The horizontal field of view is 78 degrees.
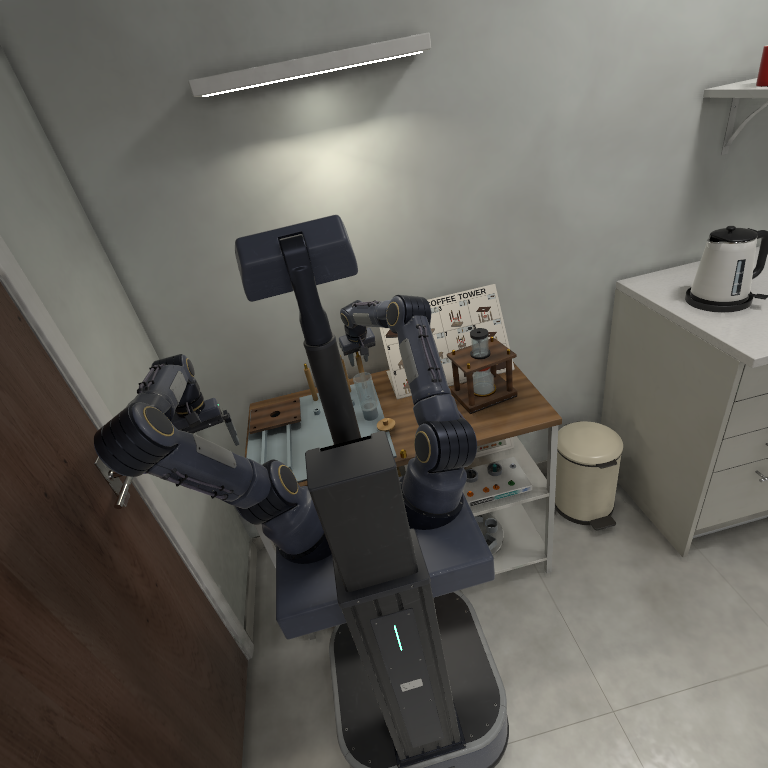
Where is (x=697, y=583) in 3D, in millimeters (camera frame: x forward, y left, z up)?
(1696, -1130, -719)

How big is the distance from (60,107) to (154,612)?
130.2 cm

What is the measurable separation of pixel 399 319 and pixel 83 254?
0.88 meters

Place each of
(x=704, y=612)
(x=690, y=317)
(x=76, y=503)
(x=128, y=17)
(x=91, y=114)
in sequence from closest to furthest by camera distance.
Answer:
(x=76, y=503), (x=128, y=17), (x=91, y=114), (x=690, y=317), (x=704, y=612)

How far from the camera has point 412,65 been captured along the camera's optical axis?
129.4cm

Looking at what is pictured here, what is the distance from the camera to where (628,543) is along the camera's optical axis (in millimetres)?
1871

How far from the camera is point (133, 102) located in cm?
122.2

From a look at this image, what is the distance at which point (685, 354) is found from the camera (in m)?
1.50

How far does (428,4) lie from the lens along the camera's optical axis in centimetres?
123.0

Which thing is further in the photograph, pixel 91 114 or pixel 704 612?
pixel 704 612

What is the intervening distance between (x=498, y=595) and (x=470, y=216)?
138.1 centimetres

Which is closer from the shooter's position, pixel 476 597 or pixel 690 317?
pixel 690 317

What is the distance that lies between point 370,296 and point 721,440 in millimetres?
1207

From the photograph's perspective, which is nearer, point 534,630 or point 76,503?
point 76,503

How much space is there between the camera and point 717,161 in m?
1.60

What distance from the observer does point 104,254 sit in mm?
1387

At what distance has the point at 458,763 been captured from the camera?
4.037 feet

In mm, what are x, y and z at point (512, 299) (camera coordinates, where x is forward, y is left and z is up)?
(1732, -473, 311)

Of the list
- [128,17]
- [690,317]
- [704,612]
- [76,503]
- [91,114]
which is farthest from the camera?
[704,612]

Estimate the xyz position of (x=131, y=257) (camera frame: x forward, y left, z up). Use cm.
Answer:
(141.6, 76.0, 38.1)

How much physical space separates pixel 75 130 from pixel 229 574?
1489 millimetres

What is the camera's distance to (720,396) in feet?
4.60

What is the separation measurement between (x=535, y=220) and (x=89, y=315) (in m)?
1.38
